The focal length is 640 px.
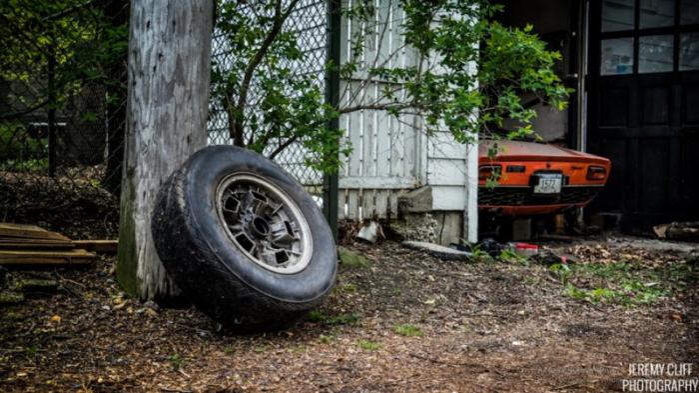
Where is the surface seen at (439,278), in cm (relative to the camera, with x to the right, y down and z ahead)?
(69, 63, 488)

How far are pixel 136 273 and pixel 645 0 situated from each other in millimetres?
7981

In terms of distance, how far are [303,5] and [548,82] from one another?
2.21 meters

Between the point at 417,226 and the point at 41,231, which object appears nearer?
the point at 41,231

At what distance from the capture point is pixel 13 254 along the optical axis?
11.9ft

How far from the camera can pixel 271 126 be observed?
4441 mm

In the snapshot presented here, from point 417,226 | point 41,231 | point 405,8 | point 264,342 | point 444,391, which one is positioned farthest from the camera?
point 417,226

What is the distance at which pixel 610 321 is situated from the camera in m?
3.80

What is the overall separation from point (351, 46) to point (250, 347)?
3322 millimetres

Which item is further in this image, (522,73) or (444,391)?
(522,73)

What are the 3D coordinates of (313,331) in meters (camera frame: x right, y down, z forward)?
(-0.19, 0.72, 3.37)

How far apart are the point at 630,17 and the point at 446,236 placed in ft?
15.3

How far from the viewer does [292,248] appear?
3.62 m

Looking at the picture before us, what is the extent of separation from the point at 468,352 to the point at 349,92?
3179 millimetres

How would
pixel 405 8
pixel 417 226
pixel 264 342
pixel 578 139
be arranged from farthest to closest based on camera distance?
pixel 578 139, pixel 417 226, pixel 405 8, pixel 264 342

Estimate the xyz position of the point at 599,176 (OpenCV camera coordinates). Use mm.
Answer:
(2914, -233, 7398)

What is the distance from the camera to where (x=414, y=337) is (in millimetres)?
3330

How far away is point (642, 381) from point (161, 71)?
9.28ft

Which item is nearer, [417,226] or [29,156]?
[29,156]

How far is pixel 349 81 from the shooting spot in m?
5.45

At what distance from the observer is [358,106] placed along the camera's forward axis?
4.92m

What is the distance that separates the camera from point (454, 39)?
14.9ft

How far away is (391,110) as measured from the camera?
4695mm
